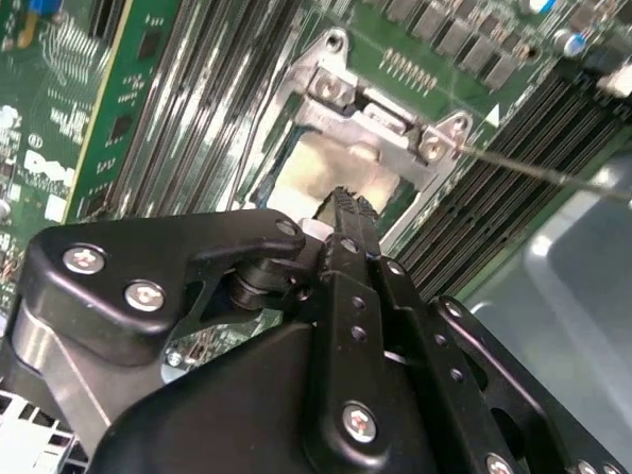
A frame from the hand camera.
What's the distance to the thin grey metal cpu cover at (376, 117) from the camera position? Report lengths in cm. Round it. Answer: 15 cm
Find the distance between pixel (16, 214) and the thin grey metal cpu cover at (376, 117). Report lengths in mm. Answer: 157 mm
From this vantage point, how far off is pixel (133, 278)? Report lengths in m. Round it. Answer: 0.07 m
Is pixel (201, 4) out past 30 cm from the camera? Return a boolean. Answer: false
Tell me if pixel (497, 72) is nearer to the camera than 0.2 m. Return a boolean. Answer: true
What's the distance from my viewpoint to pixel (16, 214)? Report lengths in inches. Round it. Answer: 7 in
